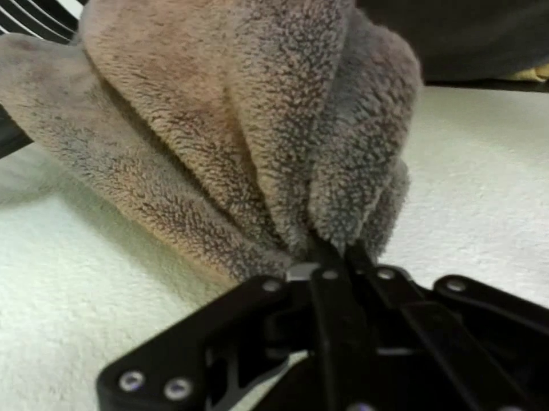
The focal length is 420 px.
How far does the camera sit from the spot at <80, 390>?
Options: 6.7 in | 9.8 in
9.8 in
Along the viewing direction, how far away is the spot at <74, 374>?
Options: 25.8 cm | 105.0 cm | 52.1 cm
25.8 cm
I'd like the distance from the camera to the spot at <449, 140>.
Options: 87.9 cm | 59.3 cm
59.3 cm
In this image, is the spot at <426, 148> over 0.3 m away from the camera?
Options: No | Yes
Yes
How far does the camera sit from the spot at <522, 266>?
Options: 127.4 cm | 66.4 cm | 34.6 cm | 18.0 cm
34.6 cm
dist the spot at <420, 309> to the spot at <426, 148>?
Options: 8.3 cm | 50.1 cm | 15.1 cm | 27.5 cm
50.1 cm
